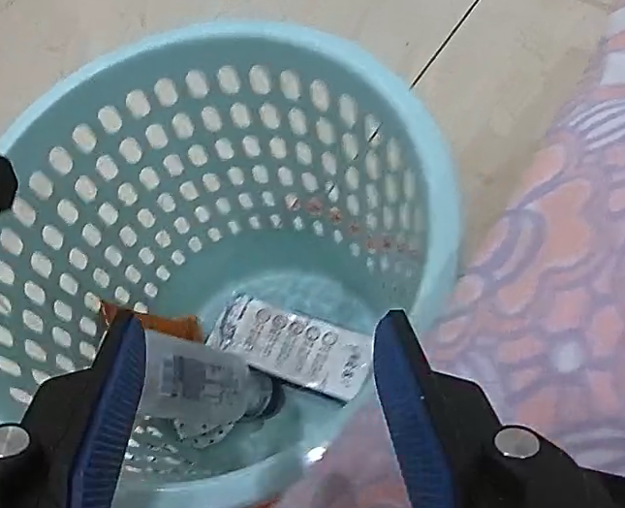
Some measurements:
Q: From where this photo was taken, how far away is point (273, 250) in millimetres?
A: around 511 millimeters
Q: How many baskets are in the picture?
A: One
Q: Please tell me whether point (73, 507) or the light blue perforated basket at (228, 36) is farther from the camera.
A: the light blue perforated basket at (228, 36)
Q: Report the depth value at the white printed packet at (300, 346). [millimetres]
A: around 470 millimeters
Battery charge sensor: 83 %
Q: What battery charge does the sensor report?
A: The sensor reports a battery charge of 83 %.
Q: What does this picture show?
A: A gripper with two dark blue-padded fingers reaches over a light blue basket with oval holes that holds a clear bottle-like item, a white printed packet and an orange-brown item, next to a floral-patterned cloth.
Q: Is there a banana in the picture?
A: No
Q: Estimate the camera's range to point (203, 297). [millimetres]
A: around 529 millimeters
